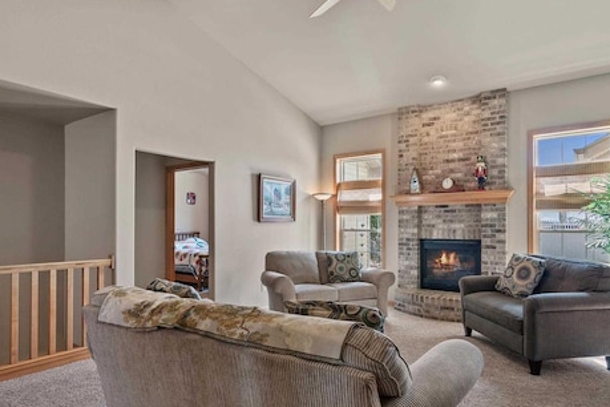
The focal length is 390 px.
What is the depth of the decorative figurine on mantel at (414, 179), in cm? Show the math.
Opposite edges: (415, 168), (415, 193)
Physical size ≈ 35.6 cm
Size in the image = 193 - 168 = 25 px
Distance = focal length * physical size / size in the image = 390 * 35.6 / 25 = 555.4 cm
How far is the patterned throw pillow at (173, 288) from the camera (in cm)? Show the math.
Opposite edges: (147, 285), (201, 297)
Physical size ≈ 31.6 cm
Size in the image = sqrt((201 - 147)^2 + (297 - 285)^2) = 55 px
Distance = focal length * physical size / size in the image = 390 * 31.6 / 55 = 224.1 cm
